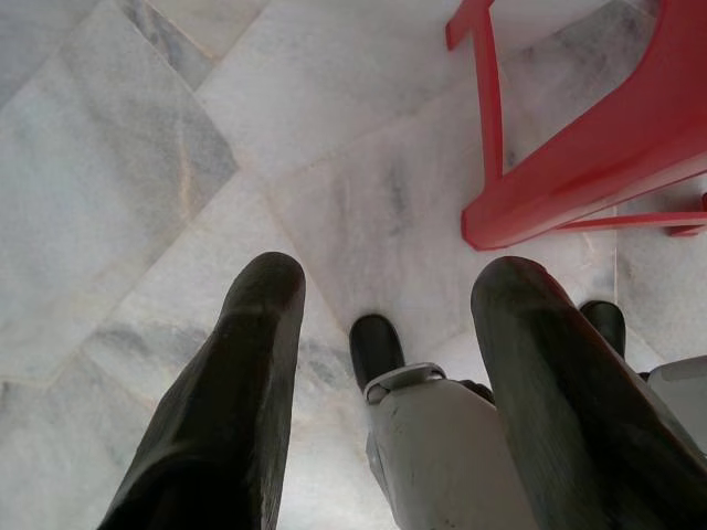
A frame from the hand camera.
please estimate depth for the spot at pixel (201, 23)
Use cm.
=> 64.9 cm
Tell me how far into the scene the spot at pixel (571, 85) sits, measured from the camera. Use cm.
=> 63.6 cm
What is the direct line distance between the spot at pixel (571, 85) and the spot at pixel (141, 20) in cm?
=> 63.7 cm
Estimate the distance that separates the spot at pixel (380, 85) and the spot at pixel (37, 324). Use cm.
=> 61.8 cm
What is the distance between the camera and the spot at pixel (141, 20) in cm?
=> 65.2 cm
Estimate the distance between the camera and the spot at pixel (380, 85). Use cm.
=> 64.3 cm
